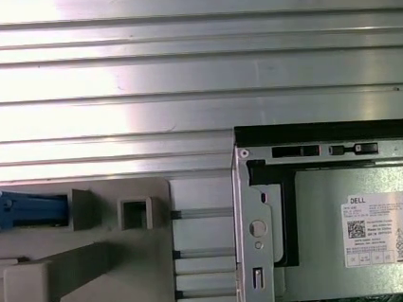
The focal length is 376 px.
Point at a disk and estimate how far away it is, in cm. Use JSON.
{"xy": [14, 209], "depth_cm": 25.3}
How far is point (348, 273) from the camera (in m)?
0.219
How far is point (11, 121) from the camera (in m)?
0.375
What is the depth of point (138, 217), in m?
0.355
